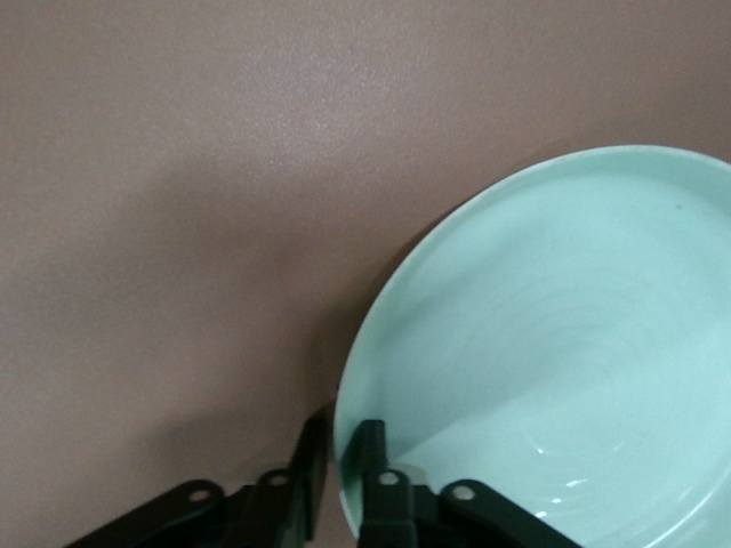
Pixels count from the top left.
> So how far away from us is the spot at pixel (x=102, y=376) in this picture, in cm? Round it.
14 cm
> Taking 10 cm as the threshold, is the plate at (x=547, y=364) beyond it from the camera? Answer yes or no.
yes
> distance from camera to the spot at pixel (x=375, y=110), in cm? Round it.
13 cm
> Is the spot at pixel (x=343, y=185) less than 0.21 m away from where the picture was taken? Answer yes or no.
yes
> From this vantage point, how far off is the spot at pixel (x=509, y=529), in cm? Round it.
10 cm
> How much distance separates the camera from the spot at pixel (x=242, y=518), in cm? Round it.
9 cm
